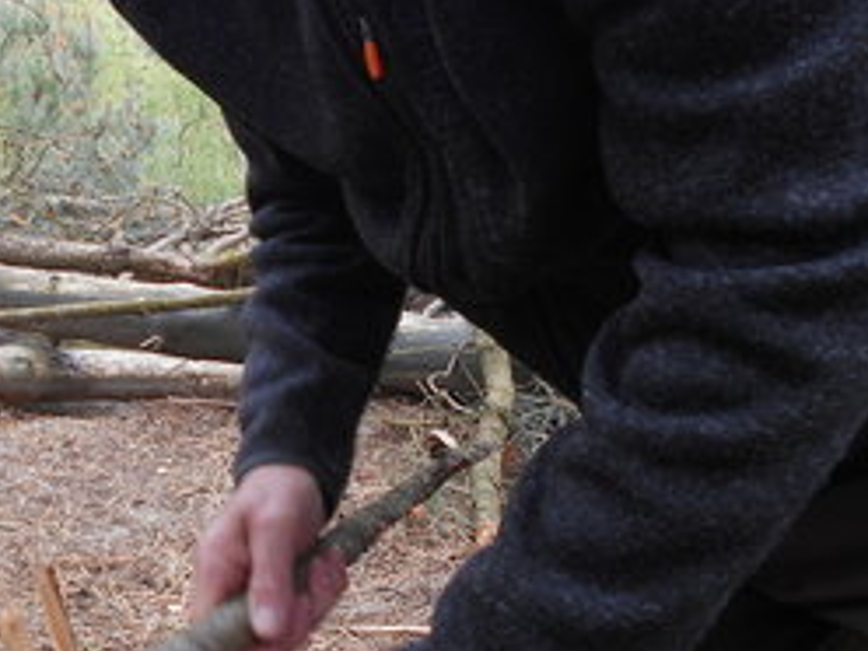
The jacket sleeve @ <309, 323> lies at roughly 113 cm from the camera.
